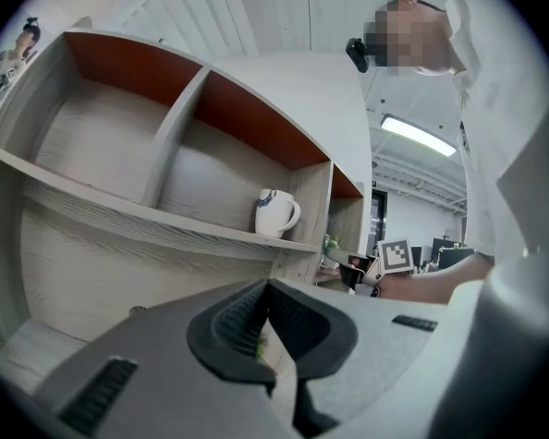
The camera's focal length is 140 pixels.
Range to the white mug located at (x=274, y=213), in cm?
27.4 cm
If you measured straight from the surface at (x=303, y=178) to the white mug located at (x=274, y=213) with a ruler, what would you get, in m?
0.145 m
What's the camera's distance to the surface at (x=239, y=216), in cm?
30.8 cm
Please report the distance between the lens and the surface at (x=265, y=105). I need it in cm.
18.4 cm
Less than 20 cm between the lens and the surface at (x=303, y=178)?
no
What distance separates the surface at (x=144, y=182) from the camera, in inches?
4.2 in
